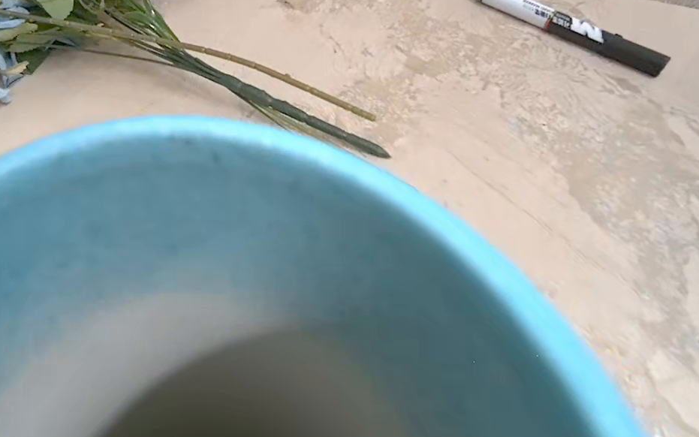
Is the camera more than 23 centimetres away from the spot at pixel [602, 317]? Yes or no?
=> yes
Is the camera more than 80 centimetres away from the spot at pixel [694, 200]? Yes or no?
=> no
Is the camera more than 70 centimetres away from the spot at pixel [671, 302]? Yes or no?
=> no
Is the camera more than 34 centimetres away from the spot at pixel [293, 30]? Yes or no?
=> yes
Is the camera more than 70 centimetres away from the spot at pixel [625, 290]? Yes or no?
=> no
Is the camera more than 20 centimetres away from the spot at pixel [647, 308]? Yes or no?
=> yes
